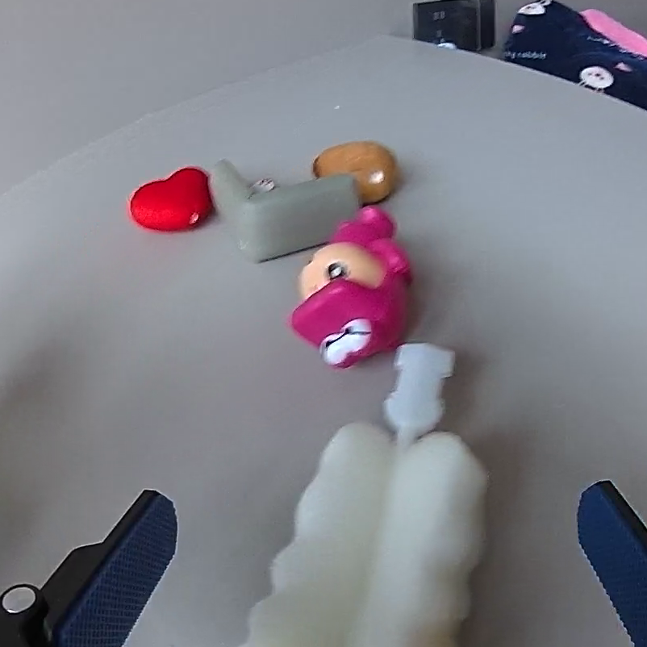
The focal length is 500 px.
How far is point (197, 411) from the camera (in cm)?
17.4
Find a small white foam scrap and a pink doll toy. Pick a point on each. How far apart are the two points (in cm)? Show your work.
Small white foam scrap: pixel (418, 387), depth ≈ 15.2 cm
Pink doll toy: pixel (352, 296), depth ≈ 15.8 cm
Gap across the image ≈ 3.5 cm
Depth gap = 15.8 - 15.2 = 0.6 cm
Total distance = sqrt(gap across the image^2 + depth gap^2) = sqrt(3.5^2 + 0.6^2) = 3.6 cm
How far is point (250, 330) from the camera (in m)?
0.199
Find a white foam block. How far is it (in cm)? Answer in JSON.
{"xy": [371, 574], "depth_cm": 10.8}
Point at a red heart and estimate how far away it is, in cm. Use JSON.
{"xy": [169, 199], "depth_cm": 23.5}
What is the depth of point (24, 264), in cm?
24.5
